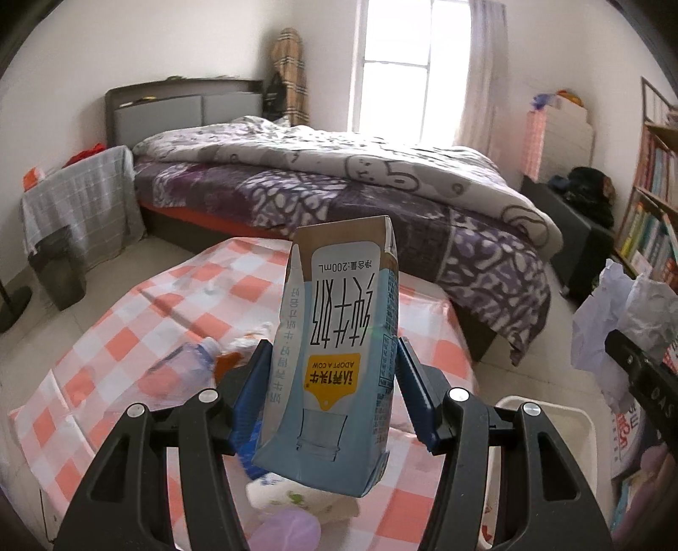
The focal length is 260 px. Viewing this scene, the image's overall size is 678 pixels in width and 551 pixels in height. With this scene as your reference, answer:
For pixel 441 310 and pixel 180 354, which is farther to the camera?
pixel 441 310

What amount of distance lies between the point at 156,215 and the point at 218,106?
3.846 feet

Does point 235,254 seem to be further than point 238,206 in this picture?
No

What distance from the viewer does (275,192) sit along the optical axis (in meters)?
0.613

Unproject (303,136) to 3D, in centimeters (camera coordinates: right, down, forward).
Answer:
(-18.3, -86.5, 138.5)

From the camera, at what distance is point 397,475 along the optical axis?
0.204 metres

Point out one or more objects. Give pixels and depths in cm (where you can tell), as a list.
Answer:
- bed (339, 178): 66.4 cm
- paper cup (297, 500): 14.5 cm
- milk carton (339, 339): 9.6 cm
- counter (127, 339): 30.3 cm
- clear plastic bottle (191, 365)

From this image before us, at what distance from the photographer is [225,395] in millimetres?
74

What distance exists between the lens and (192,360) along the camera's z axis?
0.299 m

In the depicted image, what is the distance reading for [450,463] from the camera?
0.048m

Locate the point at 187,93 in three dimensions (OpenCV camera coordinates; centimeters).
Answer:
(-103.9, -133.7, 128.1)

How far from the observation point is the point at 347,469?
7.0 cm

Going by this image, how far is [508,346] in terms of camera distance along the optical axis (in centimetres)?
66.6

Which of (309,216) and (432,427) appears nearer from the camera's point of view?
(432,427)

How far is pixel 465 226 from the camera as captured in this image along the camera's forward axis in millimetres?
496

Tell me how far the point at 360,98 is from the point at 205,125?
1.497 metres

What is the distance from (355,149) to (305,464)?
78.8cm

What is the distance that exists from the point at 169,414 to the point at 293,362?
2.04 inches
